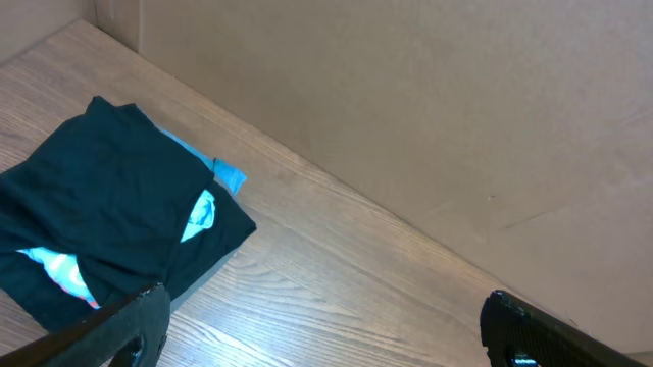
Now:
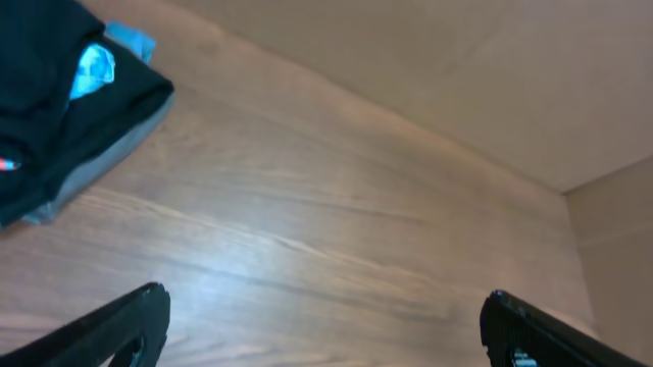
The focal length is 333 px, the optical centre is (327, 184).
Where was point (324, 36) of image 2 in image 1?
[392, 180]
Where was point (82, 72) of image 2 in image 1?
[191, 221]
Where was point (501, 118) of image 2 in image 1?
[554, 274]
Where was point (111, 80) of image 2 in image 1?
[210, 226]
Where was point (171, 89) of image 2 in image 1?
[254, 229]
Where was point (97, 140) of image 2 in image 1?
[188, 280]
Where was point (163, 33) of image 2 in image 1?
[253, 162]
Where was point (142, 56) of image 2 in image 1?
[234, 190]
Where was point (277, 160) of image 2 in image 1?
[330, 293]
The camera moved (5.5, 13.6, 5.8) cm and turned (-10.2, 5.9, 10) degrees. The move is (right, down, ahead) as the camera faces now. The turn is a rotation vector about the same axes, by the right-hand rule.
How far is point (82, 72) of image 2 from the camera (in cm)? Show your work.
Match in image 1: (191, 221)
Lens distortion: small
Corrected for the turn = (191, 221) rotated by (10.2, -5.9, -10) degrees = (155, 189)
Parallax in y = 189 - 72 = 117 px
Pixels from centre = 189 - 184 = 5 px
Depth = (focal length * move down - pixels from centre * move ahead) / parallax = (333 * 13.6 - 5 * 5.8) / 117 = (4528.8 - 29) / 117 = 4499.8 / 117 = 38.5 cm
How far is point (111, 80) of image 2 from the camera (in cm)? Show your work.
Match in image 1: (210, 226)
Lens distortion: small
Corrected for the turn = (210, 226) rotated by (10.2, -5.9, -10) degrees = (176, 191)
Parallax in y = 191 - 80 = 111 px
Pixels from centre = 191 - 184 = 7 px
Depth = (focal length * move down - pixels from centre * move ahead) / parallax = (333 * 13.6 - 7 * 5.8) / 111 = (4528.8 - 40.6) / 111 = 4488.2 / 111 = 40.4 cm
